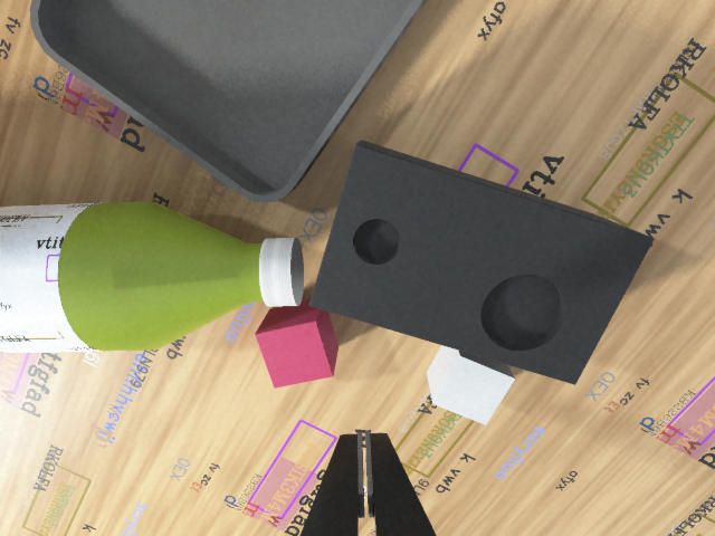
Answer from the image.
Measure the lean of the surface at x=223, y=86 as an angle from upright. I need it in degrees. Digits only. 90
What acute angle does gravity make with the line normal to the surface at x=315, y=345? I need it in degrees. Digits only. 1
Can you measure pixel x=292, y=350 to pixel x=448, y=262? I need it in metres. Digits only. 0.086
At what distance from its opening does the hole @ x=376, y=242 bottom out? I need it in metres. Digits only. 0.006
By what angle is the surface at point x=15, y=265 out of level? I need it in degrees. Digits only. 27
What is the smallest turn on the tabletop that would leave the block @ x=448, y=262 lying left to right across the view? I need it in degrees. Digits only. 17
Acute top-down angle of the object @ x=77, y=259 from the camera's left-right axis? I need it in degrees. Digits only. 3
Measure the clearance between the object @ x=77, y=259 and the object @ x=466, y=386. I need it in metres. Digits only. 0.078
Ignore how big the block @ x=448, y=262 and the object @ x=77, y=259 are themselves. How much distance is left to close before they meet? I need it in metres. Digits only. 0.007
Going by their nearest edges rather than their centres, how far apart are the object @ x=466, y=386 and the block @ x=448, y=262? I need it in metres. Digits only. 0.012
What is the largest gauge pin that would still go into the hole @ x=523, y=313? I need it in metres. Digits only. 0.033
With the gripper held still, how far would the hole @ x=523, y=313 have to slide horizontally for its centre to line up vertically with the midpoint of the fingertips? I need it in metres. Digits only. 0.070
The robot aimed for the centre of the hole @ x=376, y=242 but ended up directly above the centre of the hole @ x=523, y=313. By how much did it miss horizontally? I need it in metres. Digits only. 0.065
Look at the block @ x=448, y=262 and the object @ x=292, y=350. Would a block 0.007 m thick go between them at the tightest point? yes
